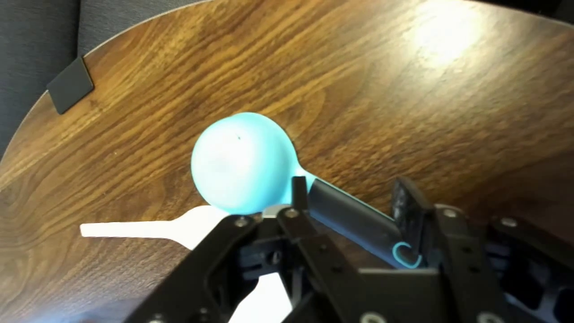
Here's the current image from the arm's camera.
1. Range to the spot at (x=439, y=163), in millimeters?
~163 millimeters.
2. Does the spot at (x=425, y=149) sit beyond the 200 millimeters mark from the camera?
No.
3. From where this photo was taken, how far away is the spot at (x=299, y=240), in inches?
~4.0 inches.
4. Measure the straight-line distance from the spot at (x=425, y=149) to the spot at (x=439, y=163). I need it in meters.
~0.010 meters.
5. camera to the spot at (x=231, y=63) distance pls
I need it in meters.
~0.201 meters.
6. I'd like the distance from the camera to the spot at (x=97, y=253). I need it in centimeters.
~28.6 centimeters.
